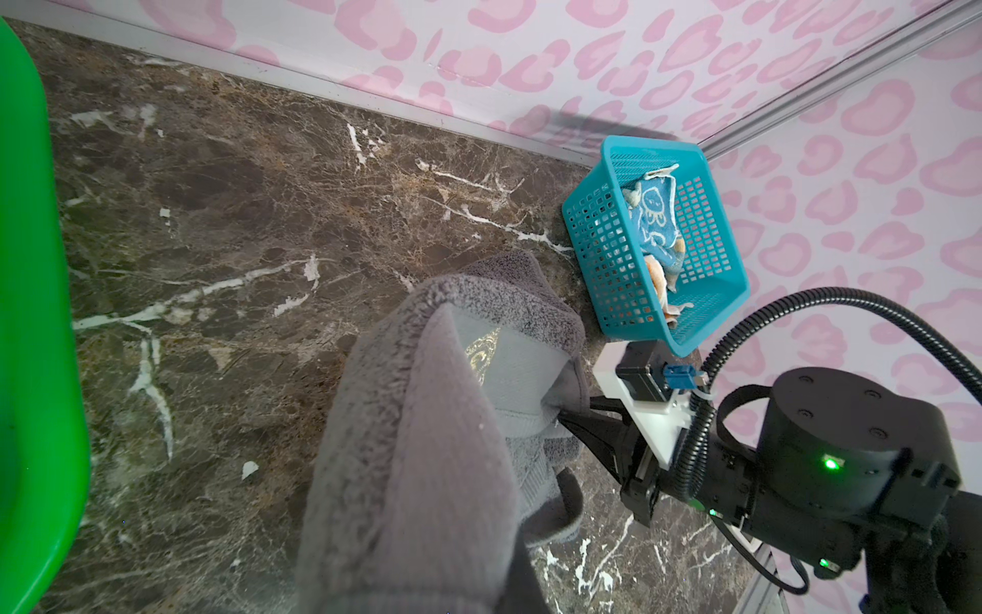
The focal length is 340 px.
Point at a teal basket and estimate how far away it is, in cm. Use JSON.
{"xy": [714, 286], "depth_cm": 60.7}
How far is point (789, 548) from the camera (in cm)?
22.2
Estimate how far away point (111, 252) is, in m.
0.22
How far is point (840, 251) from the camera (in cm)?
56.6
